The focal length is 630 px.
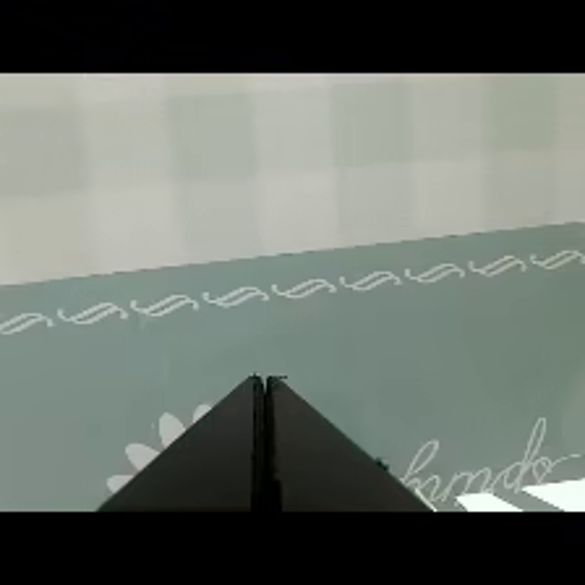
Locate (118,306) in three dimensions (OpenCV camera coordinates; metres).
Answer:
(-0.076, 0.002, 0.308)

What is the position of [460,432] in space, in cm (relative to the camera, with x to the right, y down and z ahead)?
(10.5, 7.2, 34.9)

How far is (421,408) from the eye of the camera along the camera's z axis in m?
0.344

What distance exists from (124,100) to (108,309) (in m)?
0.100

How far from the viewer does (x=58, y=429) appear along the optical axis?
313mm

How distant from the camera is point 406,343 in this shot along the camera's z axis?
33.6 centimetres

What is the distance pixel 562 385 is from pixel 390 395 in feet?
0.335

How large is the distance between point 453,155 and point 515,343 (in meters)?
0.109

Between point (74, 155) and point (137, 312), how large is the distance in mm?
80

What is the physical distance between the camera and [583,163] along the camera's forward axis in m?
0.337

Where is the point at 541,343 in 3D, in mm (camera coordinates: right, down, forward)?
(150, 23, 349)

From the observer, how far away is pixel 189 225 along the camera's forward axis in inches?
12.14

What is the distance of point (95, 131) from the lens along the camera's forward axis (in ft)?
0.967

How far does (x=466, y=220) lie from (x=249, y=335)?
130mm

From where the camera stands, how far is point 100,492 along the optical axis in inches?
12.68

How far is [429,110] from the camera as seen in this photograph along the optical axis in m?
0.318

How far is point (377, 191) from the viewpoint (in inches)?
12.64

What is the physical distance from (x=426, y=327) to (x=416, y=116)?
110mm
